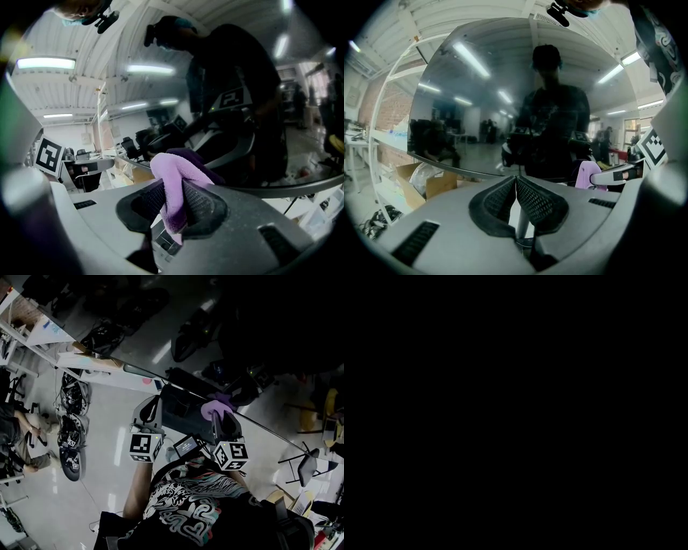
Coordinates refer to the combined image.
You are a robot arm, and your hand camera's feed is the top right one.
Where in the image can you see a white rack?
(384, 141)

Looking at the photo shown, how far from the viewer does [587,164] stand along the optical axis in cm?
14.4

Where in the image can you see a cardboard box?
[435,185]
